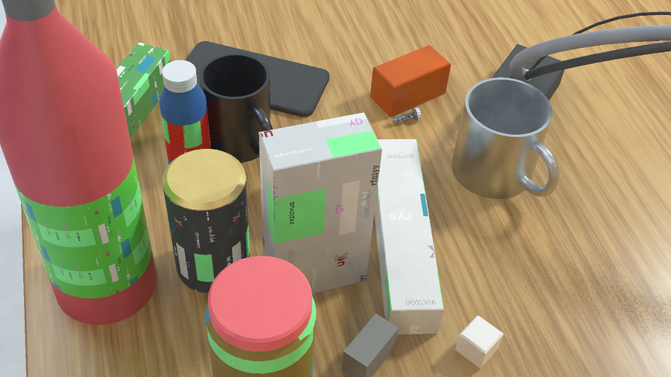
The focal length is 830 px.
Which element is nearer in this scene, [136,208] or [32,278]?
[136,208]

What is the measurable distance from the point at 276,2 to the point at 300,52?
0.327 ft

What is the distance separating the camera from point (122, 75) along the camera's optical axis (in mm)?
853

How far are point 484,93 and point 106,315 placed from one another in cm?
41.2

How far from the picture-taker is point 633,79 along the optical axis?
95.4 cm

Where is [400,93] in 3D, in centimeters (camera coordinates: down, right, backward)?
(-10.0, 6.8, -87.4)

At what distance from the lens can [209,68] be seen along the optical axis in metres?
0.811

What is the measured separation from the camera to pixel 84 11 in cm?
99.3

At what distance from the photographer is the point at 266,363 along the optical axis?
0.547 metres

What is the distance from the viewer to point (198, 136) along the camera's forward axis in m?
0.790

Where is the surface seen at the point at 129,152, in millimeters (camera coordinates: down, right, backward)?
(-27, -151, -613)

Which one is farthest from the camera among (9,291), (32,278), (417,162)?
(9,291)

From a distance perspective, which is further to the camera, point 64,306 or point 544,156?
point 544,156

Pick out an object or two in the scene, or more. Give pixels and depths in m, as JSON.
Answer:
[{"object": "can", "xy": [206, 215], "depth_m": 0.649}, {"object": "box", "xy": [320, 197], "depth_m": 0.643}, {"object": "mug", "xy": [502, 154], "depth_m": 0.777}, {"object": "bottle", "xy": [183, 110], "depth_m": 0.762}]

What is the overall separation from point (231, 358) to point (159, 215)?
0.273m

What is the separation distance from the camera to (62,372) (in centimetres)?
67.7

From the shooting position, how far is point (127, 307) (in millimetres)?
704

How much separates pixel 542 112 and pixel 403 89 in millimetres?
149
